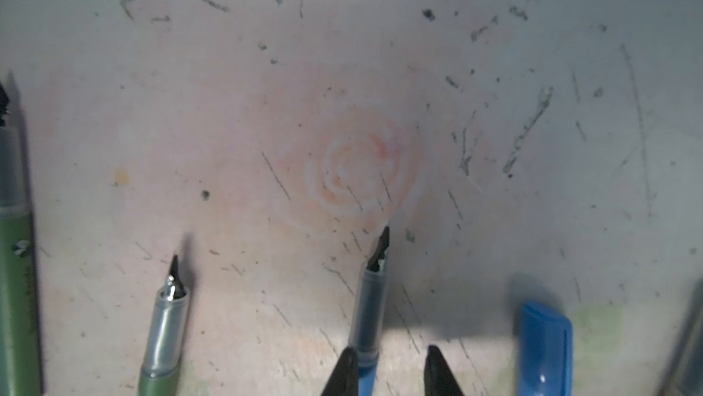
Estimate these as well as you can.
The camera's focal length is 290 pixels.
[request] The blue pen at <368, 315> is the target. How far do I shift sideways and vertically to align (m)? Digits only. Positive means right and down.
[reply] (-0.007, -0.005)
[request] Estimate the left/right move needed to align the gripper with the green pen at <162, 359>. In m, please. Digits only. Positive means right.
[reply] -0.083
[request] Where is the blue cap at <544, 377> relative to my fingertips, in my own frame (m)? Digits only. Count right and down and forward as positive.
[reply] (0.051, 0.003, -0.003)
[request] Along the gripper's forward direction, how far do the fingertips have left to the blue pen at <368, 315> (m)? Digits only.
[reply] 0.012
